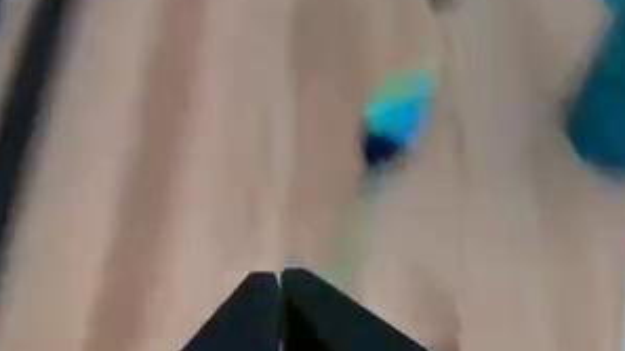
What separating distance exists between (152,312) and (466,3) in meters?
0.269

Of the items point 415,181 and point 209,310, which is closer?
point 209,310

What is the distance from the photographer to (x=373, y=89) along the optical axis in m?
0.402

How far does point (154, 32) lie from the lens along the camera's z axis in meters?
0.413

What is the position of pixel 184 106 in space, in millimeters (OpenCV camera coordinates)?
(-74, -40, 387)

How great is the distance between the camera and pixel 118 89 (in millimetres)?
390

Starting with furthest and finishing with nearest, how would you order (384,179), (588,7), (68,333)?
(588,7)
(384,179)
(68,333)

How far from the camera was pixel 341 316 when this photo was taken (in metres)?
0.088

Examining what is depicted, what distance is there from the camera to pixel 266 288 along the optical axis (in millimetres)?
97

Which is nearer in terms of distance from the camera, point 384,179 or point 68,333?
point 68,333

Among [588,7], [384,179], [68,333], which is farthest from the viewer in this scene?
[588,7]

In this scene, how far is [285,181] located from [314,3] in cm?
13.0

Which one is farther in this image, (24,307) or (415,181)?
(415,181)

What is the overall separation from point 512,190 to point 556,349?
0.085m

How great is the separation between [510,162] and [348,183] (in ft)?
0.291

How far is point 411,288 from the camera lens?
343mm

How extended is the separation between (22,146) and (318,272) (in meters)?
0.174

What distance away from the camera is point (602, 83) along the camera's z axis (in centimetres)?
34.9

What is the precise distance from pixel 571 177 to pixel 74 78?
283mm

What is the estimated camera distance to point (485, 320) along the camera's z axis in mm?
338

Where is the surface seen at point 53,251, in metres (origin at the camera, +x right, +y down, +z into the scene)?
(-0.133, 0.039, 0.336)

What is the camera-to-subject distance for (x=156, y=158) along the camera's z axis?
368 mm

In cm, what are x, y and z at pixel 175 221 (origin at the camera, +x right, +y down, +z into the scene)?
(-7.2, 2.4, 35.1)
